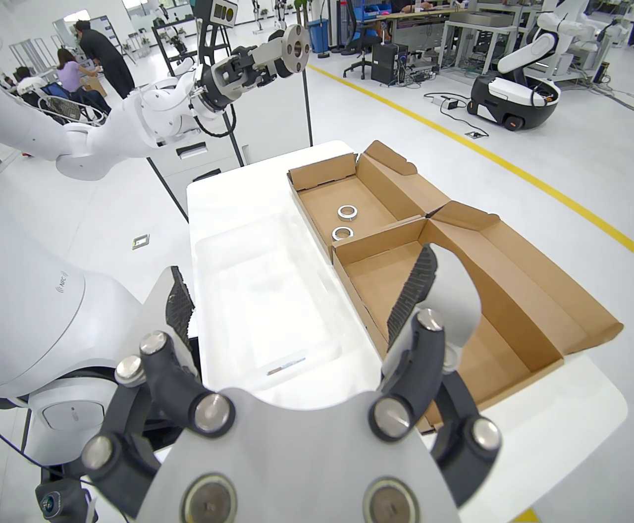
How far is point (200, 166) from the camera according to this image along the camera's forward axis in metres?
1.087

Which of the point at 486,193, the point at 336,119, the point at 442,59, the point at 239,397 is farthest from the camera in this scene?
the point at 442,59

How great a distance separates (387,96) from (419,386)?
356.0 centimetres

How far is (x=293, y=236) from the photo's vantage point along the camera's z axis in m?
0.596

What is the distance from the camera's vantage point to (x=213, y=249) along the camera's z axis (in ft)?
1.950

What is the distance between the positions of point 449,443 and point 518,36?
4.651m

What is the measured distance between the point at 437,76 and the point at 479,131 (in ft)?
5.687

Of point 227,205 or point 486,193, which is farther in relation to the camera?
point 486,193

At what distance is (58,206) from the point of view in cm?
224.8

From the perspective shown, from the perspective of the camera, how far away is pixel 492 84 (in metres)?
2.048

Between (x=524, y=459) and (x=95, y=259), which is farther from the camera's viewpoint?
(x=95, y=259)

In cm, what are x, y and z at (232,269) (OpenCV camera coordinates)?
(-17.2, 4.2, 55.2)

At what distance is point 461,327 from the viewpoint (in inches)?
3.00

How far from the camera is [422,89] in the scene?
113.11 inches

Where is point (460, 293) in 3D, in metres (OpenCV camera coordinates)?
(0.052, 0.014, 0.079)

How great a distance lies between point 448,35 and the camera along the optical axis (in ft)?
10.234

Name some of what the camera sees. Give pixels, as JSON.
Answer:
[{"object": "shallow clear tray", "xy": [256, 296]}, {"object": "rings", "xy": [348, 211]}]

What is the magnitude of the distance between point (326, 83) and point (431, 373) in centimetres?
423.5
